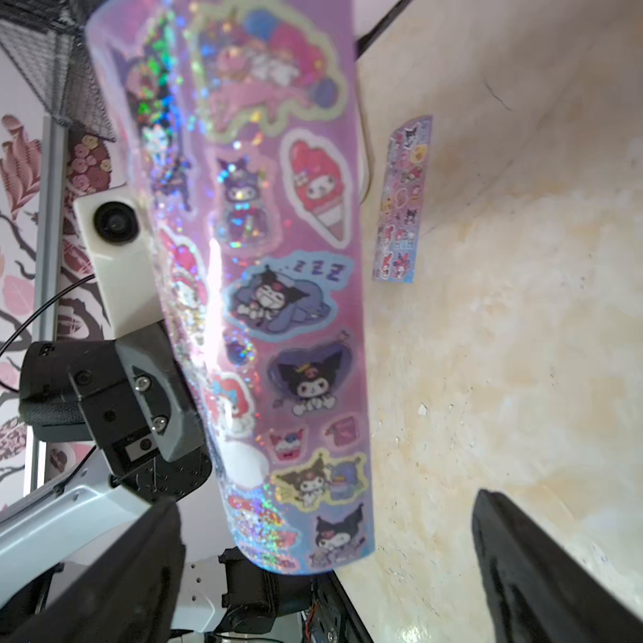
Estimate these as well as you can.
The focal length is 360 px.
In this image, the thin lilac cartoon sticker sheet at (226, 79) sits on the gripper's left.
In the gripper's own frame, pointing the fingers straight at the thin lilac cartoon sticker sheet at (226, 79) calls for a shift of 0.020 m left and 0.094 m up.
